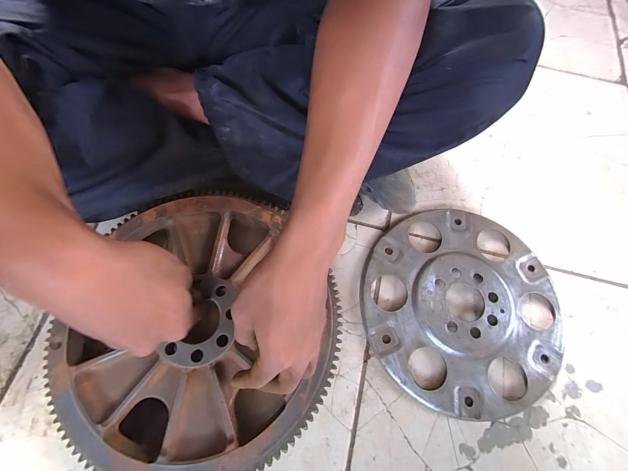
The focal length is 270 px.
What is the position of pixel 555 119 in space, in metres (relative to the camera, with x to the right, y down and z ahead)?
(0.436, -0.210, 0.482)

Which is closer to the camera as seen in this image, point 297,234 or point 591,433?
point 297,234

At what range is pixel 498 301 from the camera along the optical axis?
0.35 meters

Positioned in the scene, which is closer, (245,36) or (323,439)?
(323,439)

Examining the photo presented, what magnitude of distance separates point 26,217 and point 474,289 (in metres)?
0.44

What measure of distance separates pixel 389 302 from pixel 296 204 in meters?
0.22

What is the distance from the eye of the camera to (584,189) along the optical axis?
0.44m

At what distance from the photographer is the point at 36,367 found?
319 mm

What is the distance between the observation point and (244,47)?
37.2 centimetres

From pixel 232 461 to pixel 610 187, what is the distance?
2.141 feet

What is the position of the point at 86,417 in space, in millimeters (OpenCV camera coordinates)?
(-224, 179, 262)

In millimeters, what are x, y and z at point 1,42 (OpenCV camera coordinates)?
(-262, -162, 224)

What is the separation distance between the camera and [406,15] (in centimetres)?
20.3

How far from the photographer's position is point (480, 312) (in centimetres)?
35.1

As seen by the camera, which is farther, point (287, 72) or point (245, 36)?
point (245, 36)

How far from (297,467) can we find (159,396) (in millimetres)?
169

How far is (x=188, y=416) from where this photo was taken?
0.28 metres

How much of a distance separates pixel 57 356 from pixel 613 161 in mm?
813

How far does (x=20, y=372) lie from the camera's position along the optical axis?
0.32 m

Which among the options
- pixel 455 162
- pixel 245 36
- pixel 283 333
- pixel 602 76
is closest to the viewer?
pixel 283 333

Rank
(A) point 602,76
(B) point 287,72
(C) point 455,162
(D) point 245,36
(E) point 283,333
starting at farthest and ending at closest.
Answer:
(A) point 602,76, (C) point 455,162, (D) point 245,36, (B) point 287,72, (E) point 283,333

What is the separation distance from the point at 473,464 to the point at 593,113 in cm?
59.7

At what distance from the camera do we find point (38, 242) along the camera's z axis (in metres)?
0.16
